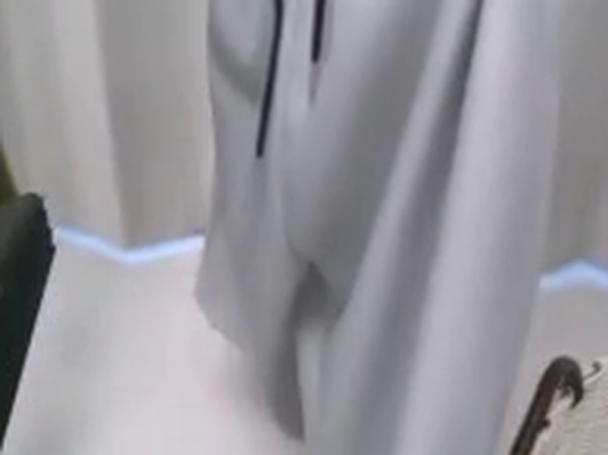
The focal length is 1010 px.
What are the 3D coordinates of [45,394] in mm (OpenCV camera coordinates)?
(-328, 211, 1301)

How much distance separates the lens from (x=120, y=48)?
130.6cm

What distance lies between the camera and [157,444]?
125.8cm

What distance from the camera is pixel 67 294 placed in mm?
1436

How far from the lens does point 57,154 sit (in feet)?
4.67

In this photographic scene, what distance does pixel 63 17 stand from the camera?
127.5 cm

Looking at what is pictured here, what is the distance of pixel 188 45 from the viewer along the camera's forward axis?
130.9 cm

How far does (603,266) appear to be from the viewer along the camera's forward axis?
1593 mm

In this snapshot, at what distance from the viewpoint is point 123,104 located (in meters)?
1.36

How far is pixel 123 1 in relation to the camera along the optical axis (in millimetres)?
1262

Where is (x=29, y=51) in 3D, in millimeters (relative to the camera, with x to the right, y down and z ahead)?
(-347, -226, 1308)

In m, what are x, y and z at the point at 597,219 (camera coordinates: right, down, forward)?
(0.454, -0.014, 1.544)
